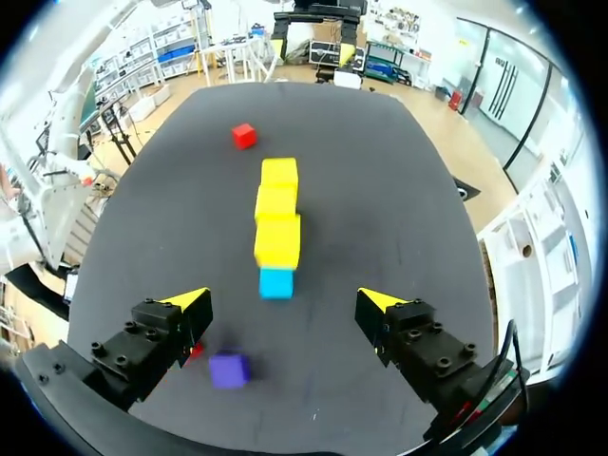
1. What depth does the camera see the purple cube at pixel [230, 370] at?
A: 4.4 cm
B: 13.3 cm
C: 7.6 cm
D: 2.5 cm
B
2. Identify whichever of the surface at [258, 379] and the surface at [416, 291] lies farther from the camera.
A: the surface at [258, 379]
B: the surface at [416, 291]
B
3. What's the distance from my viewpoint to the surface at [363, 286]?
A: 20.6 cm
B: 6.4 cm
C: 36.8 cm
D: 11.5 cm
A
